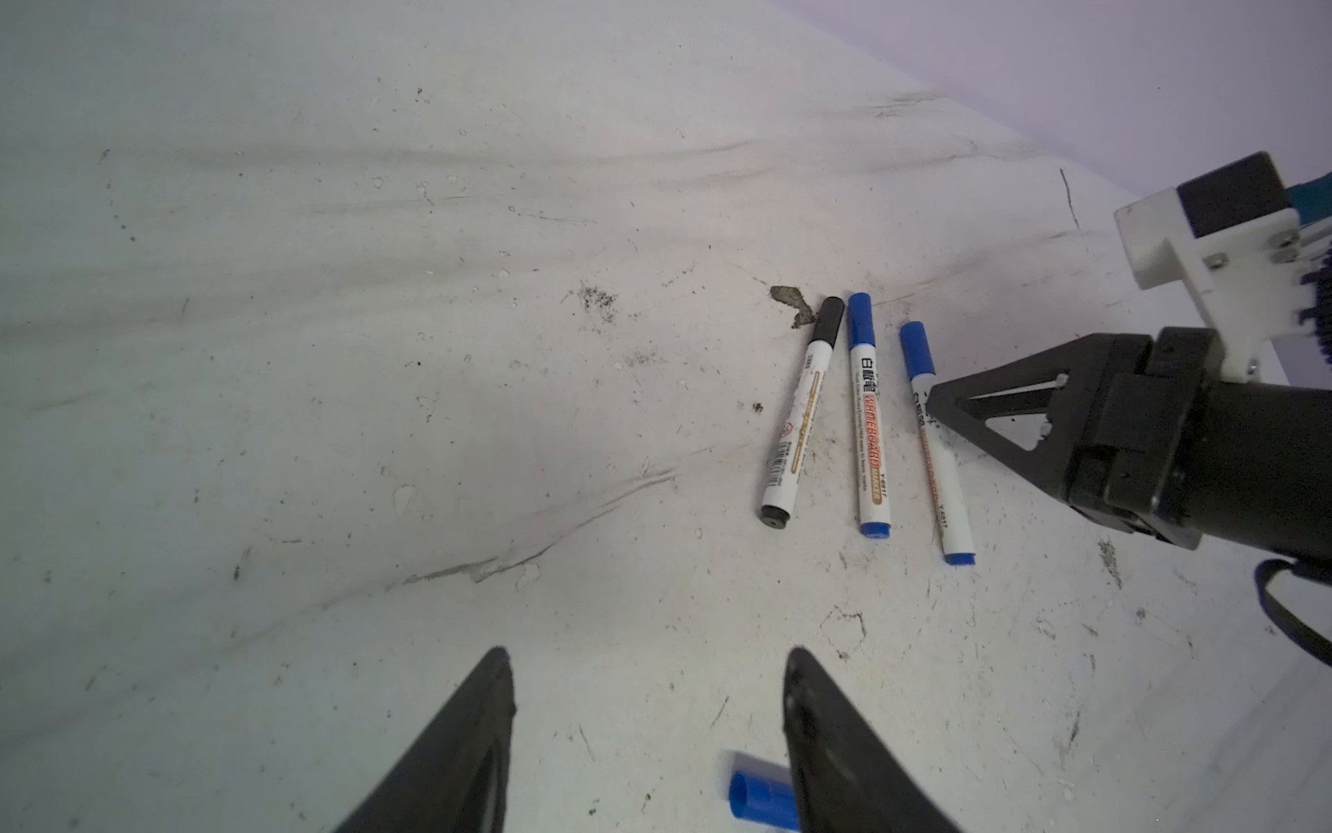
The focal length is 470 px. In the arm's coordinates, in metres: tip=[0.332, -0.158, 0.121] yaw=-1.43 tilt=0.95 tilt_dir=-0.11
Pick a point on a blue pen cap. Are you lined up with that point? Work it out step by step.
Blue pen cap: at (913, 331)
Where the gripper would land, going straight down: (563, 667)
Gap right in the picture ≈ 0.203 m
Gap up in the picture ≈ 0.173 m
Picture right, in the arm's axes = (cos(yaw), sin(yaw)) = (cos(-1.43), sin(-1.43)) = (0.140, -0.990)
Picture up, in the arm's axes = (-sin(yaw), cos(yaw)) = (0.990, 0.140)
Move = gap right × picture right + gap up × picture up = 0.203 × (0.140, -0.990) + 0.173 × (0.990, 0.140) = (0.200, -0.177) m
Goal = tip + move = (0.332, -0.158) + (0.200, -0.177) = (0.532, -0.335) m
Distance to move = √(0.200² + (-0.177)²) = 0.267 m
Lined up (within 0.02 m)? 0.267 ≥ 0.02, so no
